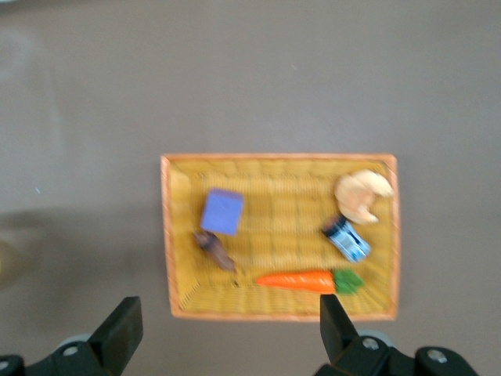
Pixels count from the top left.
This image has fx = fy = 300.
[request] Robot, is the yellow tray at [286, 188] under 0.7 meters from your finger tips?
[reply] yes
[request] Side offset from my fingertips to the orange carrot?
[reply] right 0.134 meters
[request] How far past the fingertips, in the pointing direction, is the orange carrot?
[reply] 0.373 meters
